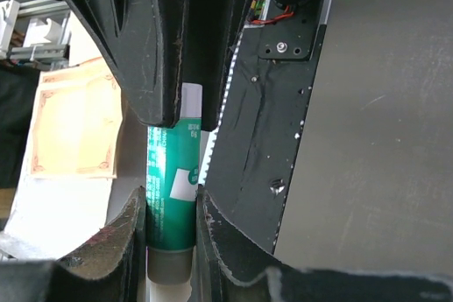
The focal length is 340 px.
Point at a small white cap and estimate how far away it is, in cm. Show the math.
Pixel: (167, 298)
Opposite edges: (150, 296), (190, 295)
Size in pixels = √((190 − 150)² + (296 − 295)²) = 40 px
Physical size ≈ 1.5 cm
Distance from the camera = focal length × physical size ÷ size in pixels = 340 × 1.5 ÷ 40 = 12.8 cm
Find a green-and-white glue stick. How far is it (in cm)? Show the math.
Pixel: (173, 148)
Opposite edges: (146, 196), (195, 198)
Size in pixels = √((195 − 146)² + (198 − 196)²) = 49 px
Physical size ≈ 1.8 cm
Distance from the camera = focal length × physical size ÷ size in pixels = 340 × 1.8 ÷ 49 = 12.5 cm
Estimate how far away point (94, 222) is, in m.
0.588
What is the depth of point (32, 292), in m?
0.037
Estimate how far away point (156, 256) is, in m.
0.124
